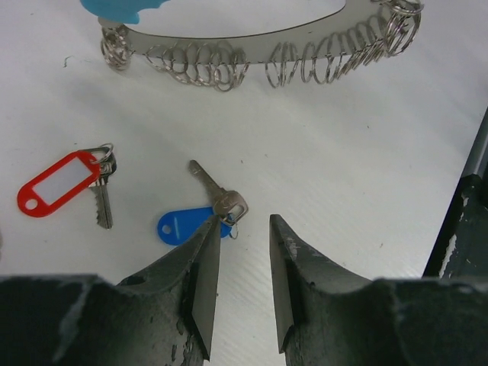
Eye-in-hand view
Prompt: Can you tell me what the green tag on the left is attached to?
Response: The tag on the left is red rather than green, and it's attached to a key.

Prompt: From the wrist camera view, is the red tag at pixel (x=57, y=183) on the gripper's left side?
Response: Yes

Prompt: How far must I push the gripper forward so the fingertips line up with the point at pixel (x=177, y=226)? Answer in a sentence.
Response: Along the tool axis, the point at pixel (x=177, y=226) sits beyond the tool tip by 0.018 metres.

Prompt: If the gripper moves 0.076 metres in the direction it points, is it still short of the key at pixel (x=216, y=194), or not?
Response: No

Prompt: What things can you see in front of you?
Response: I can see two keys with coloured tags, a metal strip with wire coils along it, part of a light blue object, and my dark gripper fingers.

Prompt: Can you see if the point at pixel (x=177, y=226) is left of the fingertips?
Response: Yes

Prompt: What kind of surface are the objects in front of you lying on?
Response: They're lying on a plain, flat, whitish surface.

